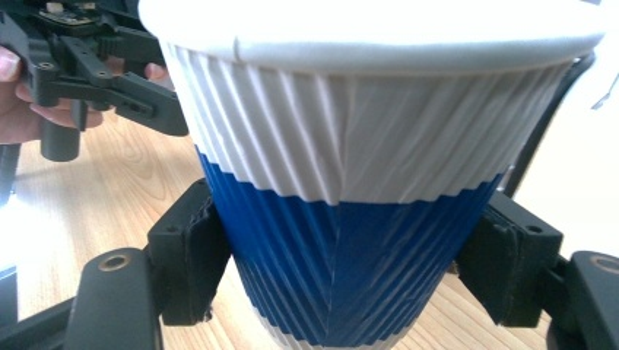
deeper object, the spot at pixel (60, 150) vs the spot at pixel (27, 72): the spot at pixel (60, 150)
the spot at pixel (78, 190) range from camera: 27.8 cm
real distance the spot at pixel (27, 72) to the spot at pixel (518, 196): 35.3 cm
